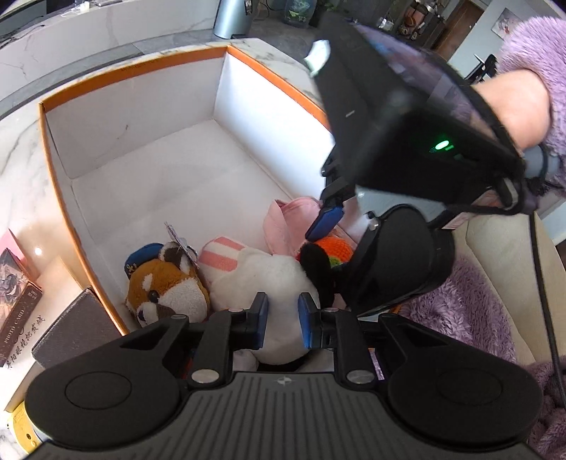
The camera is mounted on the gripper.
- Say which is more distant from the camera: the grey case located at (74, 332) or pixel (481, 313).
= pixel (481, 313)
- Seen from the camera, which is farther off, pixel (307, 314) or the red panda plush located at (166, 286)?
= red panda plush located at (166, 286)
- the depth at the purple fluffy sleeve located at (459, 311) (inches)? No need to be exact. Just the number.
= 6
